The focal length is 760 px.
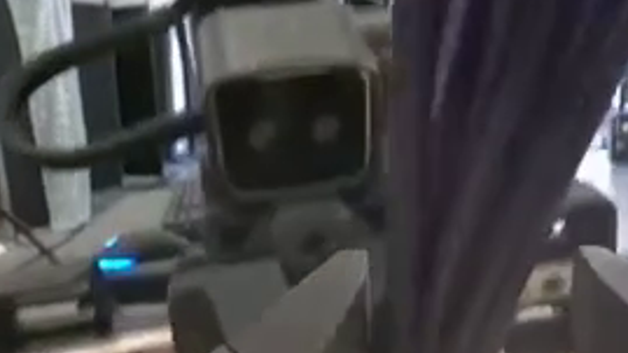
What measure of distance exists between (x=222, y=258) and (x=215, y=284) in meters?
0.012

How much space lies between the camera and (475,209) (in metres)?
0.089

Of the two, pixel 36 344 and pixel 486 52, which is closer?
pixel 486 52

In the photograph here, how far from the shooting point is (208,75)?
0.206 m

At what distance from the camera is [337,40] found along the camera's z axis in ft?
0.685

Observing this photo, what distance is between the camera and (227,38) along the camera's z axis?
211 mm

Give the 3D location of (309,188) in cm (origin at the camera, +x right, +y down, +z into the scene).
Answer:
(-0.1, 0.3, 22.3)

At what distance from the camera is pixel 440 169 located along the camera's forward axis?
8.9 cm

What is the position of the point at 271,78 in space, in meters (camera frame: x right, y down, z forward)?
(-0.011, -0.026, 0.202)

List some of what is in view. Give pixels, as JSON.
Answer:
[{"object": "cable strands", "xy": [447, 146]}]

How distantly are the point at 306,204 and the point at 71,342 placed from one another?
73 millimetres

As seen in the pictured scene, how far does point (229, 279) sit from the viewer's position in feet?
0.636

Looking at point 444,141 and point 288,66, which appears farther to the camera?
point 288,66

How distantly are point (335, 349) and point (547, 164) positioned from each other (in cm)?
3.3

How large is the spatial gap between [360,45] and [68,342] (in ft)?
0.370

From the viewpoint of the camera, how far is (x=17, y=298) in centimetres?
20.9

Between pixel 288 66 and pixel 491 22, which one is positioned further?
pixel 288 66

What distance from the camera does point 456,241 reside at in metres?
0.091
